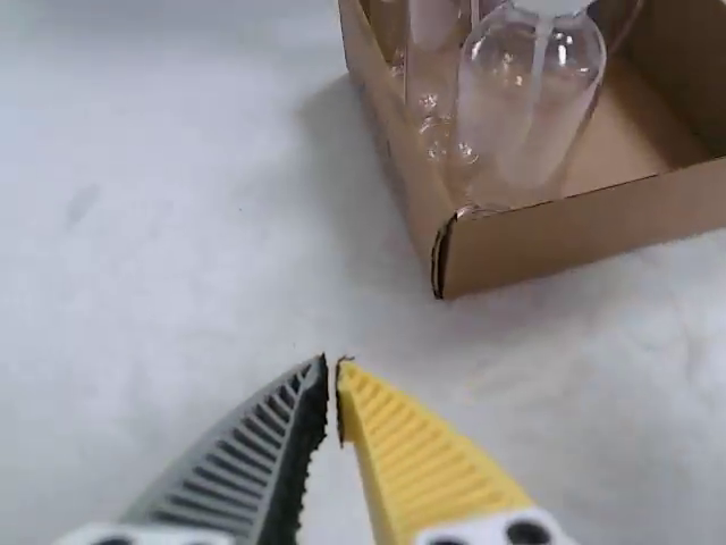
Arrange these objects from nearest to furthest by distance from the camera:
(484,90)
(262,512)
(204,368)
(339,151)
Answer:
(262,512) < (484,90) < (204,368) < (339,151)

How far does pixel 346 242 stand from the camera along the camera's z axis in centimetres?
23.9

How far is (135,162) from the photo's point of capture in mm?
276

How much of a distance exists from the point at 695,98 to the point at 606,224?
4.24 inches

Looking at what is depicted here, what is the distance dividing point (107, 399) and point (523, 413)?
0.525 ft

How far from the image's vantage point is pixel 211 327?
21.7 cm

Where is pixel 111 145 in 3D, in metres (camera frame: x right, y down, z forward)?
(-0.140, -0.071, 0.284)

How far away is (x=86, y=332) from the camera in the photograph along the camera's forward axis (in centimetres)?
21.8

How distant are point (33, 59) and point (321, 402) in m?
0.35

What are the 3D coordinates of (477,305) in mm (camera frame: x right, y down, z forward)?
(48, 13, 217)

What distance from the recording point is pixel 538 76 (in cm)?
14.7

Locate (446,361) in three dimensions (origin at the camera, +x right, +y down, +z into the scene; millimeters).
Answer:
(33, 35, 204)

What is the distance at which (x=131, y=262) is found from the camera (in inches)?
9.37

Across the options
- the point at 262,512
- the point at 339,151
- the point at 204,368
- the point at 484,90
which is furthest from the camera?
the point at 339,151

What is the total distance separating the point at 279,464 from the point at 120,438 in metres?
0.13

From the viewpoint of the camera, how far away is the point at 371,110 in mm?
258

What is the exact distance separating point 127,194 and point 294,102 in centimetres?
10.6

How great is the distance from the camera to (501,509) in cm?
8.2

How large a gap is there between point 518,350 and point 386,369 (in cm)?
5.4

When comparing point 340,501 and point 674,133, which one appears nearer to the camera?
point 340,501

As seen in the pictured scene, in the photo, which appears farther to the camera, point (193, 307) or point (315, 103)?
point (315, 103)

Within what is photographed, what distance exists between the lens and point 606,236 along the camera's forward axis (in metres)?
0.21
